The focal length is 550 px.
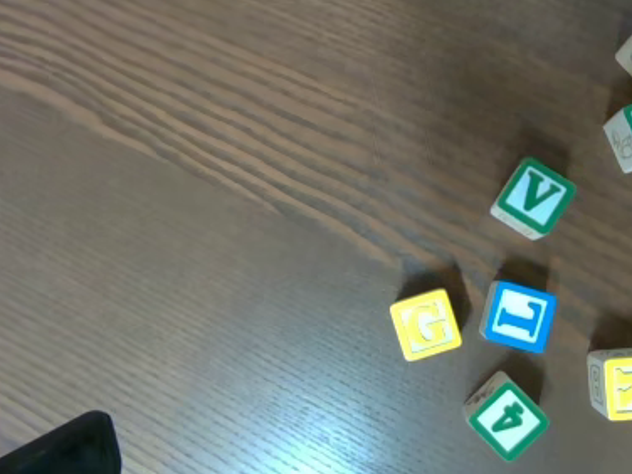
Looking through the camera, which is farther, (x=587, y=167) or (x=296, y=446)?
(x=296, y=446)

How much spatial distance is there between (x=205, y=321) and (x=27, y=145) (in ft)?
0.517

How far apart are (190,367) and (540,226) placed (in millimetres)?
210

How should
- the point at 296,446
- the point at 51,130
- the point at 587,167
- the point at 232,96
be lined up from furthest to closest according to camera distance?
the point at 51,130 > the point at 232,96 > the point at 296,446 > the point at 587,167

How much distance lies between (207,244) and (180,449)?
0.120 meters

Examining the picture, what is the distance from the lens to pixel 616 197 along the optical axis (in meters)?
0.284

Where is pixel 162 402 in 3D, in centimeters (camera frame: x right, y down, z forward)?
(-8.9, 9.7, 32.6)

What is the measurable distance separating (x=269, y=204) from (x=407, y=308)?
10.4cm

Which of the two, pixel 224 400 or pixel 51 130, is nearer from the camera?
pixel 224 400

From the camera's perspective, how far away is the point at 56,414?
33.8 centimetres

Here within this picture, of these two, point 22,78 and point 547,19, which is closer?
point 547,19

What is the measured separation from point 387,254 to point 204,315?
0.112m

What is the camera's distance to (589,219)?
0.937ft

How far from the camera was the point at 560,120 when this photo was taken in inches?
11.53

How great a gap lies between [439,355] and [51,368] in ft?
0.757

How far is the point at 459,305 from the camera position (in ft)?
0.971

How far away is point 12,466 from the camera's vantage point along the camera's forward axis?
7.8 centimetres

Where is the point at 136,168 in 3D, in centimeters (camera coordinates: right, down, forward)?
(-10.6, -4.0, 34.1)

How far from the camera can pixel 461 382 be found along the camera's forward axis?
0.960 feet

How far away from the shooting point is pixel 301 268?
12.42 inches

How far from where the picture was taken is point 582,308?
11.13 inches

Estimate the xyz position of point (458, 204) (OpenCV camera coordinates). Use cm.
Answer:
(8.0, -1.8, 30.1)

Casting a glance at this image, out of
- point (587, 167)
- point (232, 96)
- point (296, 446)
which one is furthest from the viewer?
point (232, 96)
